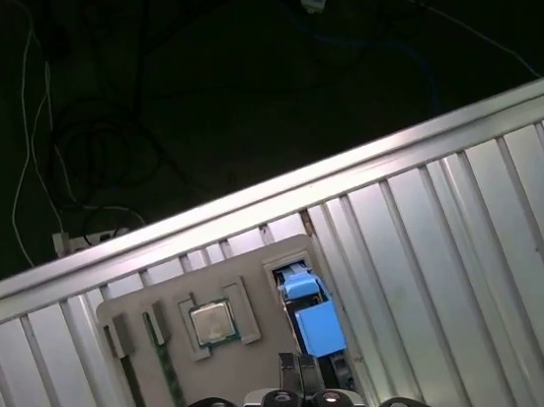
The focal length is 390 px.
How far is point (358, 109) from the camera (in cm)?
120.5
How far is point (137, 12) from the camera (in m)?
1.197
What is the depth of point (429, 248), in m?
0.365
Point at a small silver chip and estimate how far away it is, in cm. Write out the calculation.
Location: (212, 320)
Edges: (208, 305), (218, 342)
Span in pixels = √((218 − 208)² + (342 − 305)²) = 38 px
Physical span ≈ 3.4 cm
Depth = focal length × physical span ÷ span in pixels = 390 × 3.4 ÷ 38 = 34.9 cm
